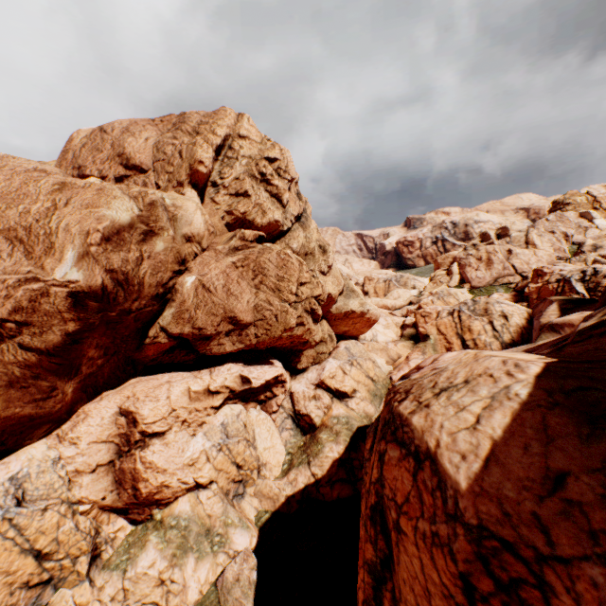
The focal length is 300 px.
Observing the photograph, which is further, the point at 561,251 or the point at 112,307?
the point at 561,251

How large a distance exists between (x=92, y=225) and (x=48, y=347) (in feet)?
21.3

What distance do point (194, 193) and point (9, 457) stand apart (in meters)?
20.9

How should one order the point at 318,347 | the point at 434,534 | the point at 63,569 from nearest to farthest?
the point at 434,534, the point at 63,569, the point at 318,347

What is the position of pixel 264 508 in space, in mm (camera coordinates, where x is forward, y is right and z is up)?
(22797, -2885, -15495)

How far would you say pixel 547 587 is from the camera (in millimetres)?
5574

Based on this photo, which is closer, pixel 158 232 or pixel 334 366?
pixel 158 232

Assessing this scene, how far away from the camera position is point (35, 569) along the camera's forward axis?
15391 millimetres

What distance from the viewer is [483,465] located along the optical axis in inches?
283

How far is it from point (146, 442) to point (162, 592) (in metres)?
8.08

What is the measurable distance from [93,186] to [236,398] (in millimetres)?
17627

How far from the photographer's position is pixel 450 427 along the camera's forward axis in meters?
8.48

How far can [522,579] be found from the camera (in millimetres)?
5848

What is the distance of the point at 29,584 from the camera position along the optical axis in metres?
15.3

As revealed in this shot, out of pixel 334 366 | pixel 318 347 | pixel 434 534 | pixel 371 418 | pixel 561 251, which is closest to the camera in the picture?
pixel 434 534

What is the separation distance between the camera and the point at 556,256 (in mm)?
45625

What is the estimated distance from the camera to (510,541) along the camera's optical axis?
20.0 ft

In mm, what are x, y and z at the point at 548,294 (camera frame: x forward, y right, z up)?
(34938, 28332, 928)

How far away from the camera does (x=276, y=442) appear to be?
88.7 ft

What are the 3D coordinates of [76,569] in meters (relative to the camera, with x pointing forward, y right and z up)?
(16.66, -12.47, -14.65)

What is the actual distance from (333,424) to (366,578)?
15733 millimetres

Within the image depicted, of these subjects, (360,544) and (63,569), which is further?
(63,569)

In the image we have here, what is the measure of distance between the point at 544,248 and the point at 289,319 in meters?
43.1
